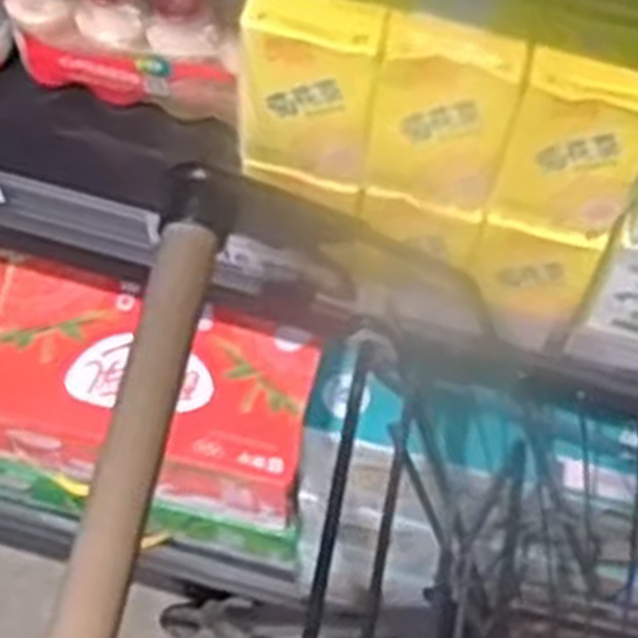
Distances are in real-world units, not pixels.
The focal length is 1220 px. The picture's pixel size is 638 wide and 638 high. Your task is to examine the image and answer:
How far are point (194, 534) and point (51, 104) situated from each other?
0.548 m

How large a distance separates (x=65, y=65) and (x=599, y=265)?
1.135 ft

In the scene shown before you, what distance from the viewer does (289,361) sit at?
96.2 centimetres

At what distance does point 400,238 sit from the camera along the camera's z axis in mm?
670

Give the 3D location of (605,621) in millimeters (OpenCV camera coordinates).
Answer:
(220, 232, 929)

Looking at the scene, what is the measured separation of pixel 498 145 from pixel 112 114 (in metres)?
0.300

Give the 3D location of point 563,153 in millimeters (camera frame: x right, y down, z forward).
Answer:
(116, -78, 582)

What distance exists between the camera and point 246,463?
92.1 centimetres

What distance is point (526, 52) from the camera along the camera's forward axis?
21.58 inches

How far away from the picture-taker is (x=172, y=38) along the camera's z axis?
2.383 feet

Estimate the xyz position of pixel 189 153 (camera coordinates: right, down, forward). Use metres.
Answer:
(-0.081, -0.104, 0.779)

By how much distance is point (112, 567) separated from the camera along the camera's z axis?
0.474m

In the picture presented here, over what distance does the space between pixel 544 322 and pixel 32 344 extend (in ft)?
1.393

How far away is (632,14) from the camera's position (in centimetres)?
56.0

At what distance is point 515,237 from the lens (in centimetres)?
64.3

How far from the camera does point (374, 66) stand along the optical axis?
22.00 inches

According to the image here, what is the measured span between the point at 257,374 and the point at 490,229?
1.157 ft
